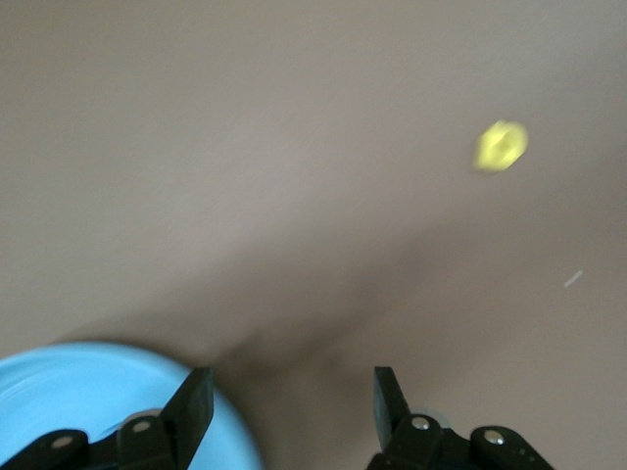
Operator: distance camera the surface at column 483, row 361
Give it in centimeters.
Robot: 25.8 centimeters
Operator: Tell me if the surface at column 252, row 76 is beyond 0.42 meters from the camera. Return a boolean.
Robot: false
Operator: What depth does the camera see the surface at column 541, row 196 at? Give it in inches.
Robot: 10.4 inches
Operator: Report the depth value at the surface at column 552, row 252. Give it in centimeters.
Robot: 26.5 centimeters
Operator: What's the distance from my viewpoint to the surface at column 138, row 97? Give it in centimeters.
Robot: 22.9 centimeters
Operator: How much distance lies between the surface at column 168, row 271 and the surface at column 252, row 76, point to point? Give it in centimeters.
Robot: 13.2 centimeters
